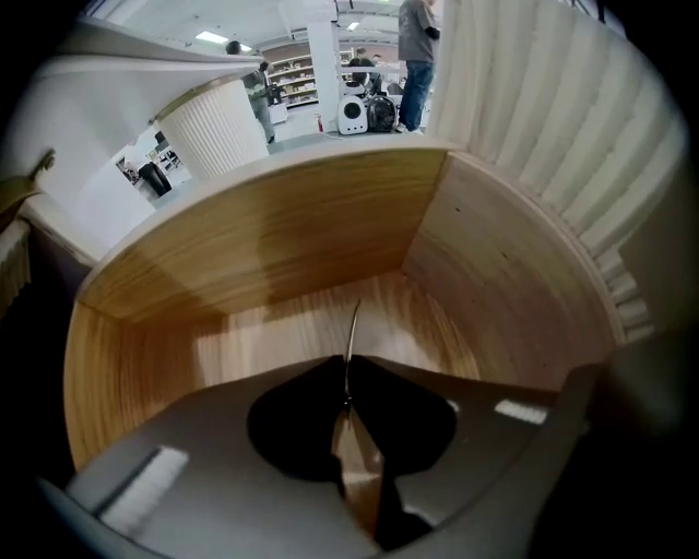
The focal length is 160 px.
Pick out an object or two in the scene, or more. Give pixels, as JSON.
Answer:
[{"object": "drawer", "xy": [272, 246]}]

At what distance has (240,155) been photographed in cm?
37.5

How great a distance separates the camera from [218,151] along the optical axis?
0.320 m
